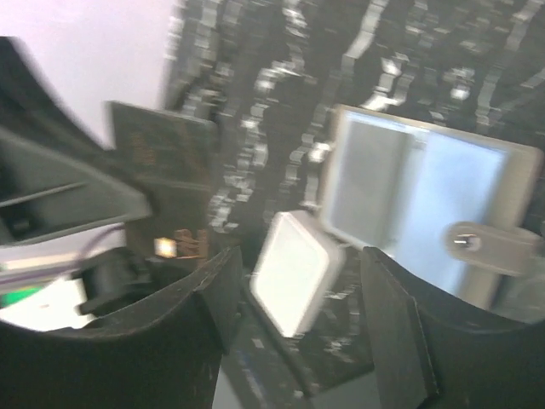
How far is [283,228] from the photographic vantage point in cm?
33.5

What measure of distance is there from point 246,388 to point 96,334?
0.445 meters

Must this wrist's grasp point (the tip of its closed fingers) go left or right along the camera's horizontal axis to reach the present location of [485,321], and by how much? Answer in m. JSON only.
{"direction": "right", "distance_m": 0.029}

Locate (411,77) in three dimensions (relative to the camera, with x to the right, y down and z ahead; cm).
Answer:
(9.5, -8.7, 24.4)

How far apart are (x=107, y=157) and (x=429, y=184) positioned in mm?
182

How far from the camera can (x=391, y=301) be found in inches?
3.80

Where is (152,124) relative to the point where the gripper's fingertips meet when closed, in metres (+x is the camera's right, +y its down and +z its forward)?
(-0.066, -0.057, 0.026)

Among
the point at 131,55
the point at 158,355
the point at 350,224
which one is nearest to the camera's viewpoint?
the point at 158,355

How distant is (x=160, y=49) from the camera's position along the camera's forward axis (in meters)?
0.596

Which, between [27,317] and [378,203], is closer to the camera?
[378,203]

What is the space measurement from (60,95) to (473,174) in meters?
0.612

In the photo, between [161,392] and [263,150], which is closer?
[161,392]

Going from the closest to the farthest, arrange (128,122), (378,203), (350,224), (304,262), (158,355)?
(158,355), (128,122), (378,203), (350,224), (304,262)

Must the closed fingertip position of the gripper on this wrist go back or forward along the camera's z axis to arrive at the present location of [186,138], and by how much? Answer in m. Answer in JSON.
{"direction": "forward", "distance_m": 0.023}

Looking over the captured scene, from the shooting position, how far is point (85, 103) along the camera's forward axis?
24.41 inches

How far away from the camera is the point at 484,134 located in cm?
20.7

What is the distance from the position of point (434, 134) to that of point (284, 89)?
0.570ft

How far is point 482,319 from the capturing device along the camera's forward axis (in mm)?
69

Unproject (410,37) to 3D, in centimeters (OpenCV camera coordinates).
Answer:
(9.3, -11.4, 24.3)

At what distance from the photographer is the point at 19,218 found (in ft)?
0.667

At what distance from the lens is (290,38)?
342 mm

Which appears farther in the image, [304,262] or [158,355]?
[304,262]

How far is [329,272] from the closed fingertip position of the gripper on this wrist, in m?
0.166

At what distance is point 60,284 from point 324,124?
344 mm

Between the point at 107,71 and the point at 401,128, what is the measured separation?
20.57 inches

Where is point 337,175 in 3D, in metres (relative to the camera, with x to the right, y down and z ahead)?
(0.052, -0.023, 0.291)

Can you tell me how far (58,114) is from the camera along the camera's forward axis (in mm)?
202
